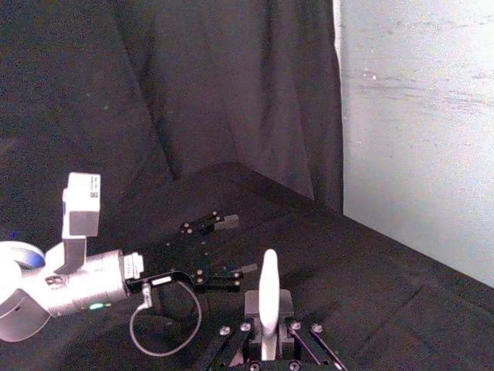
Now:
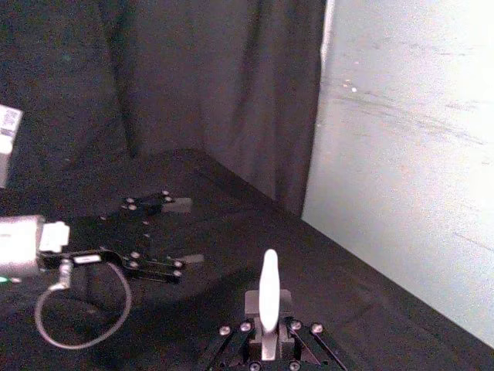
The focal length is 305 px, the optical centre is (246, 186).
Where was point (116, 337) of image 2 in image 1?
[194, 342]
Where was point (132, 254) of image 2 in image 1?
[197, 272]
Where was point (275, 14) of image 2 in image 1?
[284, 21]
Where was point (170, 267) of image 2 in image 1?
[230, 278]
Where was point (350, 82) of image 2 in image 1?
[368, 70]
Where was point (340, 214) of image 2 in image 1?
[380, 200]
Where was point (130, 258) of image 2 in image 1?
[196, 275]
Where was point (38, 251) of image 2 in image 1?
[123, 279]
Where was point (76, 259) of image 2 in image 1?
[152, 282]
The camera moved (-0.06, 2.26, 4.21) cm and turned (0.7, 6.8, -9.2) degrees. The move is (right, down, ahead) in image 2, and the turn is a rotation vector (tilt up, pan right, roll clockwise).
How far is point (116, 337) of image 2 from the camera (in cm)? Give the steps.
In image 1: (194, 342)
Lens distortion: small
Without the rotation = (194, 342) rotated by (-0.7, -6.8, 9.2) degrees = (130, 338)
Parallax in x = 130 - 116 = 14 px
Pixels from centre = 130 - 246 = -116 px
Depth = (focal length · move right - pixels from centre · move ahead) / parallax = (305 · (-0.06) - (-116) · 4.21) / 14 = (-18.3 - (-488.36)) / 14 = 470.06 / 14 = 33.6 cm
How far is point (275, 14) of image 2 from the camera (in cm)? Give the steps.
In image 1: (284, 21)
Lens distortion: small
Without the rotation = (284, 21) rotated by (-0.7, -6.8, 9.2) degrees = (273, 33)
Parallax in y = 33 - 14 = 19 px
Pixels from centre = 33 - 186 = -153 px
Depth = (focal length · move down - pixels from centre · move ahead) / parallax = (305 · 2.26 - (-153) · 4.21) / 19 = (689.3 - (-644.13)) / 19 = 1333.43 / 19 = 70.2 cm
